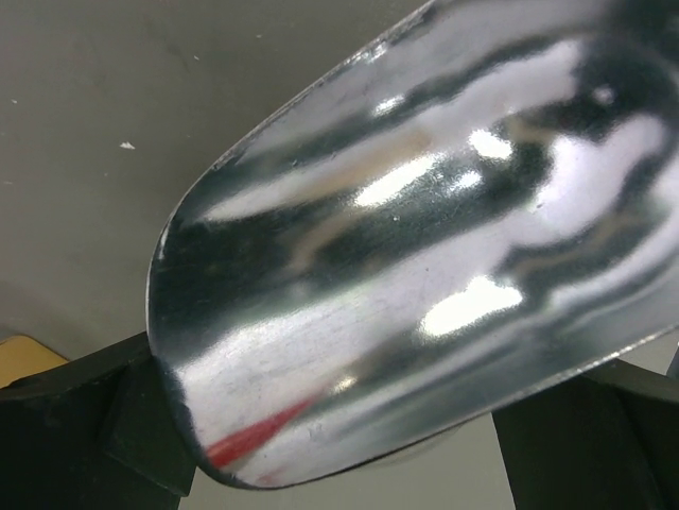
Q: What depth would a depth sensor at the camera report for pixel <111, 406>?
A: 8.0cm
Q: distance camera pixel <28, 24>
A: 18.0cm
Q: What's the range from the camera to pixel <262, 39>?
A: 18.4cm
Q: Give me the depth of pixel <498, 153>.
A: 7.3cm
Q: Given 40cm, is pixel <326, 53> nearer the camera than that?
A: yes
